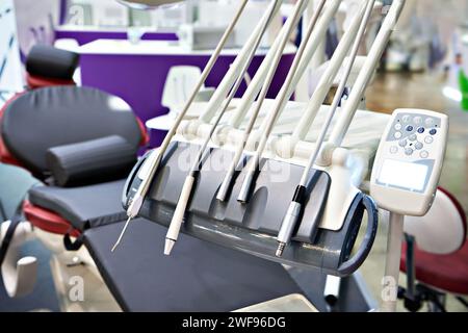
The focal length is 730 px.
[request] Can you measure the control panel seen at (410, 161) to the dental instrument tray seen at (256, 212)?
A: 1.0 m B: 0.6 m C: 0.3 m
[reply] C
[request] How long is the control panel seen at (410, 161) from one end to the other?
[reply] 0.2 m
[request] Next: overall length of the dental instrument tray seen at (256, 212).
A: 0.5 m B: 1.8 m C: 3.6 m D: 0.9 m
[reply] A
